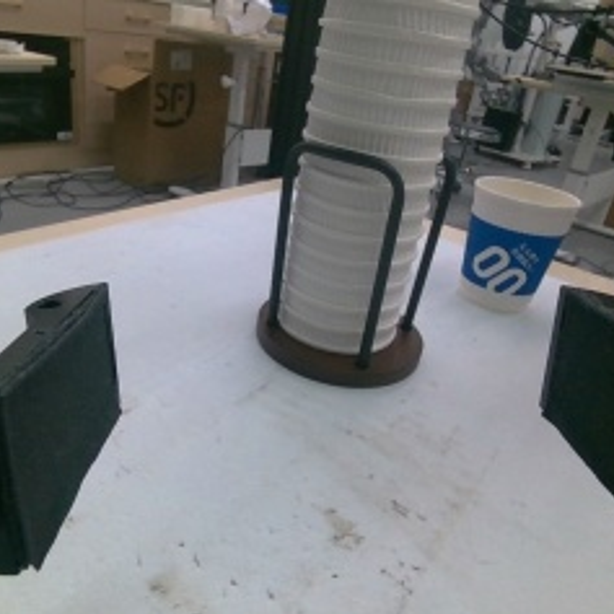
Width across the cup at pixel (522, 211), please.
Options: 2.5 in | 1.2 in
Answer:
2.5 in
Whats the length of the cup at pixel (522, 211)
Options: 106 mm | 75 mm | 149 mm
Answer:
106 mm
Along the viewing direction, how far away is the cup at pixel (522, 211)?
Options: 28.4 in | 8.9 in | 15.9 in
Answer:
15.9 in
